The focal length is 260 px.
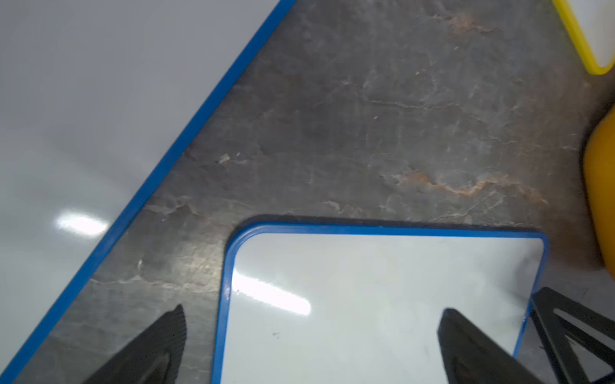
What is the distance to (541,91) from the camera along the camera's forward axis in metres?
0.208

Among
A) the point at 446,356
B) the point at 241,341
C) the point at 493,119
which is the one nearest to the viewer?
the point at 446,356

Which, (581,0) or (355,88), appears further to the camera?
(581,0)

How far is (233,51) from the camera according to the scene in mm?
121

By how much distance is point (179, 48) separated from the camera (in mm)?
113

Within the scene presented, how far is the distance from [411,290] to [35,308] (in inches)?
8.72

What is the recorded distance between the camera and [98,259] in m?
0.122

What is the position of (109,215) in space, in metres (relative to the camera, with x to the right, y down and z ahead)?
(-0.091, 0.010, 0.118)

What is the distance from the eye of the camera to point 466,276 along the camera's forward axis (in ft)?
0.736

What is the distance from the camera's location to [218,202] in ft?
0.448

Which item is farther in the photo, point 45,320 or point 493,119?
point 493,119

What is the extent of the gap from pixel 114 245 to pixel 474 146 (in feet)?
0.773

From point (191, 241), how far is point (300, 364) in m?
0.111

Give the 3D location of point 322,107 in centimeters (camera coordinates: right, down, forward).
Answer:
(0.8, -4.5, 14.5)

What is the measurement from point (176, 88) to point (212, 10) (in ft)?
0.123

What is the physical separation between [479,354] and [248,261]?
11.0cm

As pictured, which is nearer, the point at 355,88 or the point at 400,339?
the point at 355,88

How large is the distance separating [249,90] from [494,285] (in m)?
0.262

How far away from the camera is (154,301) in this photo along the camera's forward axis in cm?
13.7

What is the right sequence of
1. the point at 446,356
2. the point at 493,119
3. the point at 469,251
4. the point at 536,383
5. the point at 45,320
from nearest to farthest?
the point at 536,383
the point at 446,356
the point at 45,320
the point at 493,119
the point at 469,251

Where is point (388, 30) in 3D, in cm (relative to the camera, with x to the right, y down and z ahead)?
(4.8, -8.9, 14.9)

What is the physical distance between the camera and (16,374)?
121 millimetres

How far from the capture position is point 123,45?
0.106m
